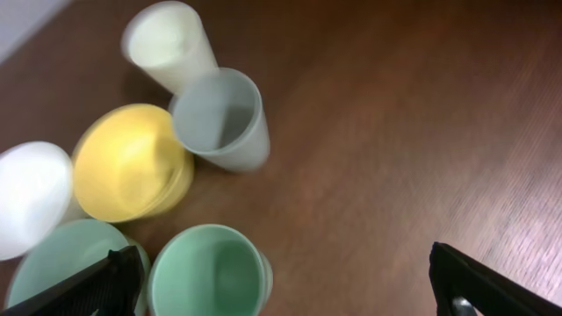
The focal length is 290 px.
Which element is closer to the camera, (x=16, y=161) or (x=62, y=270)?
(x=62, y=270)

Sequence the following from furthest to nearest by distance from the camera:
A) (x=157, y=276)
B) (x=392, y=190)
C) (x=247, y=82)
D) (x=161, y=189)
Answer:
(x=161, y=189) → (x=392, y=190) → (x=247, y=82) → (x=157, y=276)

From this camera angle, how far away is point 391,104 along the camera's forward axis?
0.297 metres

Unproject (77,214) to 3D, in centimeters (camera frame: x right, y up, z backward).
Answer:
(-21.7, -6.2, -30.5)

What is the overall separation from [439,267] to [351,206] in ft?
0.590

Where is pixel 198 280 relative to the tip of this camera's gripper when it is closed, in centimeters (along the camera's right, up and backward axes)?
(-6.6, -6.7, -14.0)

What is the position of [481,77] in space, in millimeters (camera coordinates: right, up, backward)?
(209, 82, -290)

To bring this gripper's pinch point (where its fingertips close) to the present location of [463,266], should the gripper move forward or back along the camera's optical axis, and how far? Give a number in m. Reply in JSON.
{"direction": "back", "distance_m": 0.018}

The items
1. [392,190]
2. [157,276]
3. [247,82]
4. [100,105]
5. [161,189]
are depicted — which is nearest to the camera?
[157,276]

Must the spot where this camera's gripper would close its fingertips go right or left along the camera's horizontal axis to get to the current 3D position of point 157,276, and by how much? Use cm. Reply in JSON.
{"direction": "left", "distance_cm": 8.2}

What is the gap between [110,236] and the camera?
27.2cm

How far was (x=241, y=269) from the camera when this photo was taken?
0.258m

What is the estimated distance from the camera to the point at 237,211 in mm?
284

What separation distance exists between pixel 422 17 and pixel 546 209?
0.766 ft

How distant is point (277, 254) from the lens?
263 mm

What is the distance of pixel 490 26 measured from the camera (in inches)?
12.16

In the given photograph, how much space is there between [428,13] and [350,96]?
0.142 m

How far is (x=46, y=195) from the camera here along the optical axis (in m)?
0.329

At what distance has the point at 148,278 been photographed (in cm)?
26.5

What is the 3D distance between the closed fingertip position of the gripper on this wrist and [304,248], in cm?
17.5

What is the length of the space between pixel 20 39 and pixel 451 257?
0.612 metres

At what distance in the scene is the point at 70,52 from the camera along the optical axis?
417 millimetres

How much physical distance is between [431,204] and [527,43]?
205 millimetres

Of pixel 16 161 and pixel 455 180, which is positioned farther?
pixel 16 161

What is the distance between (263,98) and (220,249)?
0.171 meters

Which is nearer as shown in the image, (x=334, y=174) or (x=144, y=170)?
(x=334, y=174)

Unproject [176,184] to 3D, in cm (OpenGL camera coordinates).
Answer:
(-9.4, -2.5, -26.1)
